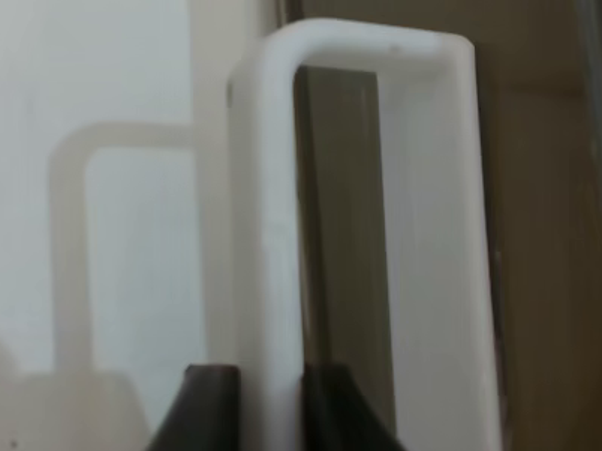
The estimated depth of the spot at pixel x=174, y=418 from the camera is 10.1 centimetres.
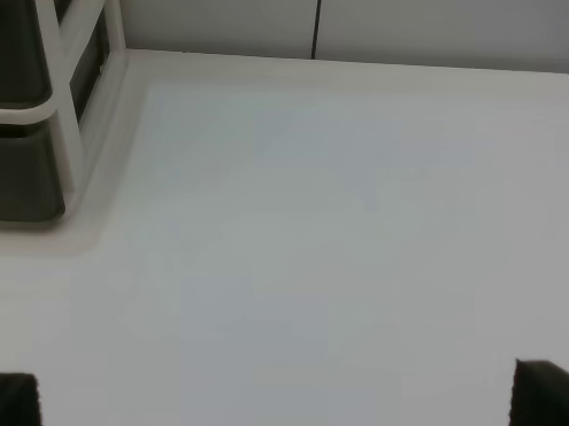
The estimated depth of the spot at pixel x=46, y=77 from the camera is 42.2 centimetres.
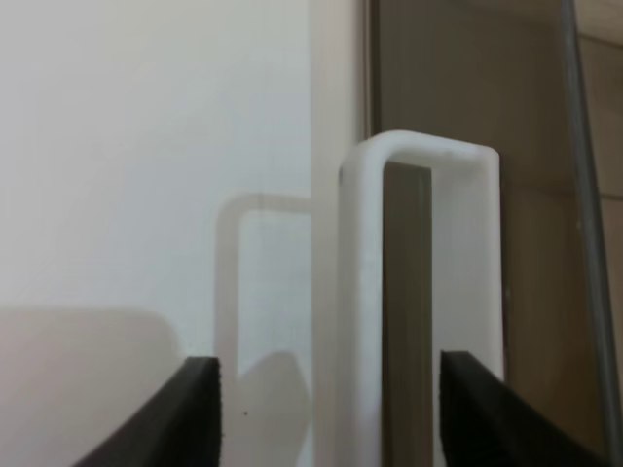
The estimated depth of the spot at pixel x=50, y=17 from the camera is 15.4 centimetres.
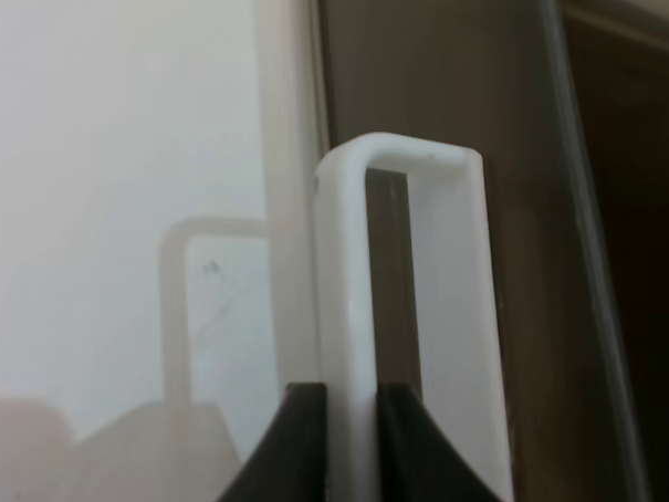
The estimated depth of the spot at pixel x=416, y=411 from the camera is 10.3 centimetres.
